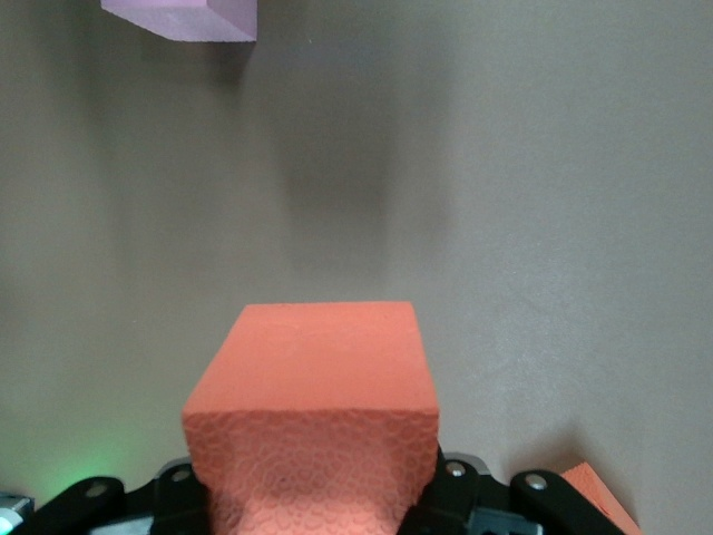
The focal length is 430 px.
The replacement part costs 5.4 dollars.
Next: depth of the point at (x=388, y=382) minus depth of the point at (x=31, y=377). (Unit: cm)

-26.1cm

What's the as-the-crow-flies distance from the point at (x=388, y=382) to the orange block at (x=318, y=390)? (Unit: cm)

1.7cm

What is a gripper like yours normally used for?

It is normally used for grasping and holding objects so they can be moved.

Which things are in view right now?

I can see a large orange block, part of a purple block, part of another orange block, black gripper parts and a grey surface.

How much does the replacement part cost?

The replacement part costs 5.4 dollars.

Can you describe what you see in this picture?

A large coral-orange block with a textured front sits at my black gripper, above a plain grey surface with a purple block at the top edge and another orange piece at the lower right.

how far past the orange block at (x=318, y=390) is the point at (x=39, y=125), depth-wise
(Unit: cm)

20.6cm

